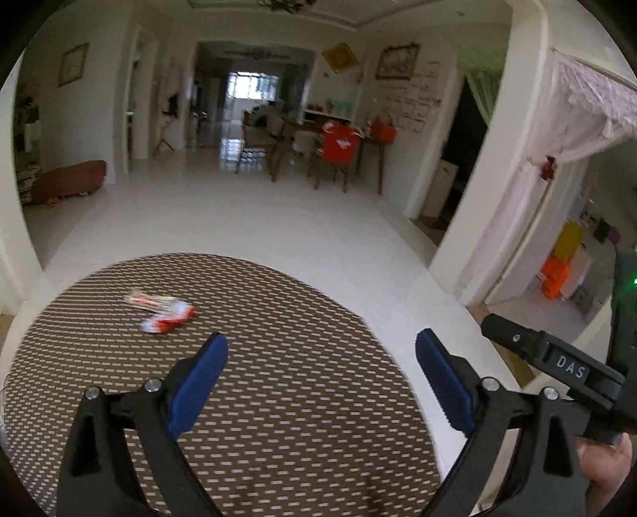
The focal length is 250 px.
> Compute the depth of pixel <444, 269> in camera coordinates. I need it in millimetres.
1710 mm
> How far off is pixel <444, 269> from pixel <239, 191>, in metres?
2.041 m
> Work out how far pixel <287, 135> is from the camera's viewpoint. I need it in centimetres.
258.7 cm
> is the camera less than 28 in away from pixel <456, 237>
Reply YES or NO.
NO
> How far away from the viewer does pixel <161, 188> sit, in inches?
83.3 in
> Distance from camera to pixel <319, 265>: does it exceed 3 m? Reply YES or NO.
NO
